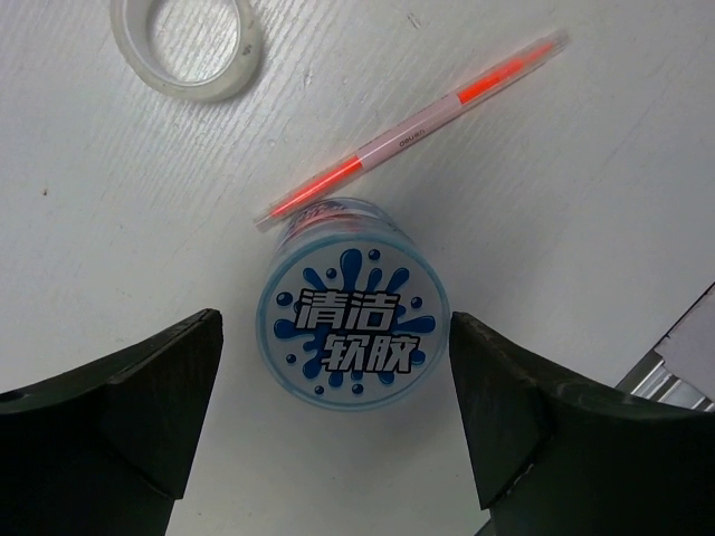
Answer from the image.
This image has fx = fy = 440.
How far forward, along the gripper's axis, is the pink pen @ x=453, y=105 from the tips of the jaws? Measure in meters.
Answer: 0.092 m
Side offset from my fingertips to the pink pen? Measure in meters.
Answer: 0.049 m right
